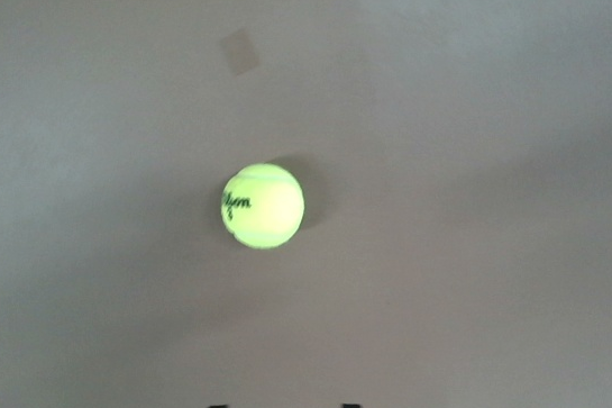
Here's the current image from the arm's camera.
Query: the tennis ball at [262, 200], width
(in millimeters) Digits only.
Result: 65
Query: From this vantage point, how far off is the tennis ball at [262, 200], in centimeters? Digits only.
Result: 33.1
